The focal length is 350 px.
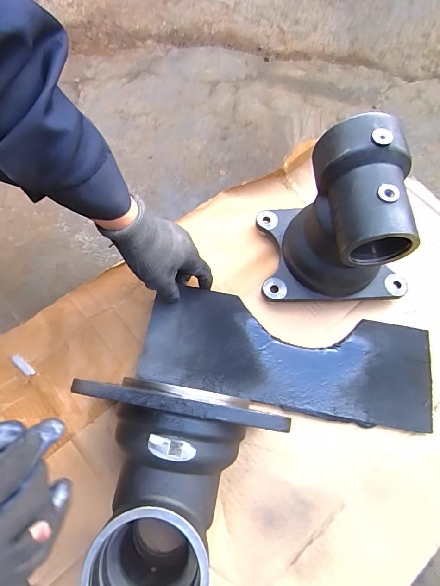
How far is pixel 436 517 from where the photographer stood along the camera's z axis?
0.443m

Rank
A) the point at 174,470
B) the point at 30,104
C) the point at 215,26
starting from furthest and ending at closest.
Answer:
the point at 215,26, the point at 174,470, the point at 30,104

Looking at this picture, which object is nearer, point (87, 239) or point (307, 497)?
point (307, 497)

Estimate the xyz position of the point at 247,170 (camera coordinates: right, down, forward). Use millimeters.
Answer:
(47, -212, 603)

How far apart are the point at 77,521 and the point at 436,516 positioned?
17.62 inches

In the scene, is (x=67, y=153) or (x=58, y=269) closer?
(x=67, y=153)

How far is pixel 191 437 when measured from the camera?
322mm

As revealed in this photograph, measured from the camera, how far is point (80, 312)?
1.636 feet

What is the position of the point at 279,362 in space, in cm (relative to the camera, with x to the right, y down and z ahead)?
(8.2, 9.7, 48.7)

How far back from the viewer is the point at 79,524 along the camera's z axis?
41.9 centimetres

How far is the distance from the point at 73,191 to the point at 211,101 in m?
0.456

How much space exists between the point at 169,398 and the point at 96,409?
191 mm

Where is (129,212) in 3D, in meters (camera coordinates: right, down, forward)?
(-0.093, -0.083, 0.357)

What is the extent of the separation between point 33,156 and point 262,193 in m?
0.389

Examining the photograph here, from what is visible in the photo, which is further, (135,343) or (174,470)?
(135,343)

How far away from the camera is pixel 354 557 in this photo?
42.0cm

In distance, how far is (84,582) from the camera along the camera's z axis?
0.283m

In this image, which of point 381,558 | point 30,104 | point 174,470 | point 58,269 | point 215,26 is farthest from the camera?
point 215,26

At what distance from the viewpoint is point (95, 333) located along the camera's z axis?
1.644ft

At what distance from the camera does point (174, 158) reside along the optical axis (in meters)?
0.609

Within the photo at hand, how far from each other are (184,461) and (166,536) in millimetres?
171

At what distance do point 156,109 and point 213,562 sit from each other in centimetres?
70.8

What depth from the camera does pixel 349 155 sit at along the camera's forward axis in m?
0.374
